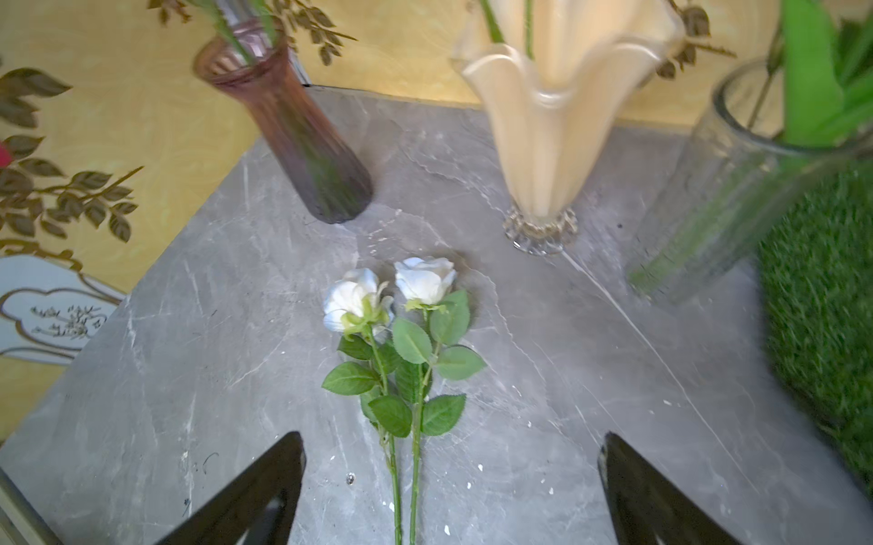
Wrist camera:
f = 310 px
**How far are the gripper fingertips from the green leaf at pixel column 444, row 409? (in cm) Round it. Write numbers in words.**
twenty-four centimetres

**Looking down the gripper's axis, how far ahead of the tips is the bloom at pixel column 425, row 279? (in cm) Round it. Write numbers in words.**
twenty-three centimetres

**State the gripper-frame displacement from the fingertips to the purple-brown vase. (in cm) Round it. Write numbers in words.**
left: fifteen centimetres, up: two centimetres, forward: thirty-four centimetres

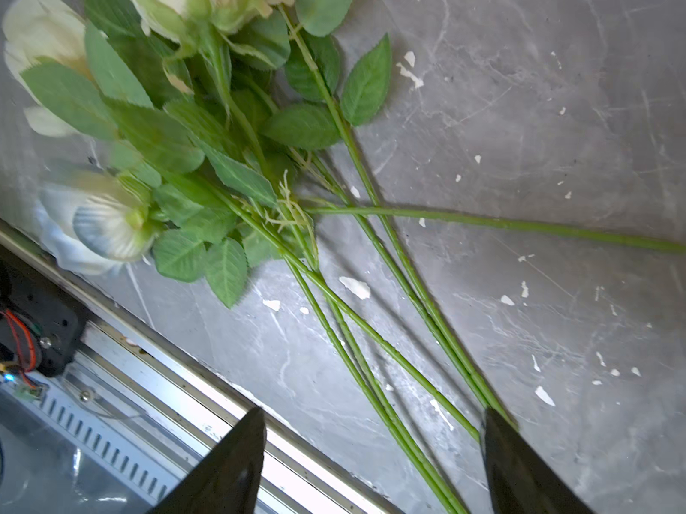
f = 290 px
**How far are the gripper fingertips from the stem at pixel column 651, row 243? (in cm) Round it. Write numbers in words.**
twenty-two centimetres

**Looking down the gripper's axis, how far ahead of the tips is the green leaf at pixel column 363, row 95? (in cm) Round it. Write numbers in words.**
sixteen centimetres

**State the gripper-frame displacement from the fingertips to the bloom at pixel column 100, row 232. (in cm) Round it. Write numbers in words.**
left: eighteen centimetres, up: two centimetres, forward: eleven centimetres

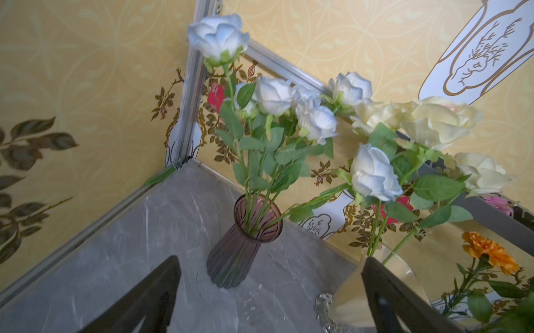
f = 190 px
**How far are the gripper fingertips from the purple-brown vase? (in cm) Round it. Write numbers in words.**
thirty-one centimetres

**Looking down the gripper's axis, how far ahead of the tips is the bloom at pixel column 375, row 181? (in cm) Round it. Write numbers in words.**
fourteen centimetres

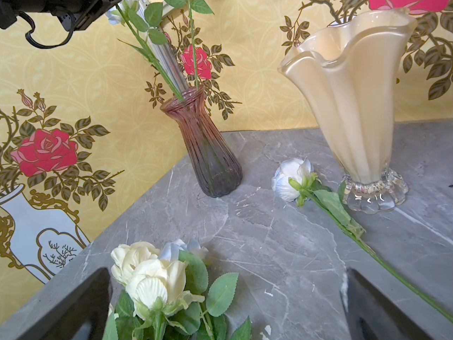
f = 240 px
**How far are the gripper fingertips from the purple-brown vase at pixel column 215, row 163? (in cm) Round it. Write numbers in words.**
forty centimetres

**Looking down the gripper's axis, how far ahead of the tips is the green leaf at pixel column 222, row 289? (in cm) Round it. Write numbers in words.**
thirteen centimetres

